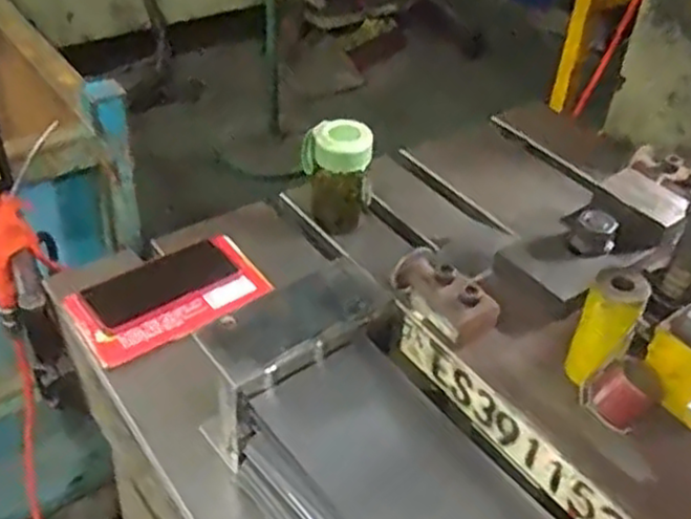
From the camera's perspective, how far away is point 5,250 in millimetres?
877

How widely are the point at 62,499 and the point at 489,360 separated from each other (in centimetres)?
124.9

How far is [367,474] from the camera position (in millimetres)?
591

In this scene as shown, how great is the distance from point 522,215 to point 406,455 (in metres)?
0.579

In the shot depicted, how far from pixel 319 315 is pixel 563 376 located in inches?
8.05

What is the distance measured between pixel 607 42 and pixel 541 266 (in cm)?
77.4

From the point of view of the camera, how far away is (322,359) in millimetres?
648

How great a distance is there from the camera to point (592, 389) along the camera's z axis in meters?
0.592

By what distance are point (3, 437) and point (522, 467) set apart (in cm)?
112.1

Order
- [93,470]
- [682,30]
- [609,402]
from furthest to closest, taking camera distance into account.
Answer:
1. [93,470]
2. [682,30]
3. [609,402]

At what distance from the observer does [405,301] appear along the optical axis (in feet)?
2.242

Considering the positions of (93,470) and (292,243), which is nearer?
(292,243)

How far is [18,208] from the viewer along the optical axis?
2.893 feet

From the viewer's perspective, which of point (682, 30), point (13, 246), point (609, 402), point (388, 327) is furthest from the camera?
point (682, 30)

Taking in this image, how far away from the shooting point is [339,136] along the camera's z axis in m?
0.904

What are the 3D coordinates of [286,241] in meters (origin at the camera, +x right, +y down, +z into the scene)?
(-0.072, -0.022, 0.952)

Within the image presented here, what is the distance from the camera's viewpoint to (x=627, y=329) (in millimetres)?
568

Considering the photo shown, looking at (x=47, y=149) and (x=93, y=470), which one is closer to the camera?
(x=47, y=149)

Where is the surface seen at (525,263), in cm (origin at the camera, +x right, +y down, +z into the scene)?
(16.4, 0.4, 70.8)

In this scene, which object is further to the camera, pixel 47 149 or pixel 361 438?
pixel 47 149

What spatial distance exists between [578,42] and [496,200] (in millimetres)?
418

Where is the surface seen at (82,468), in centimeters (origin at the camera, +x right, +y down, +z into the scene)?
(-51.9, 41.2, 154.0)

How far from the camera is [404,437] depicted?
1.981ft
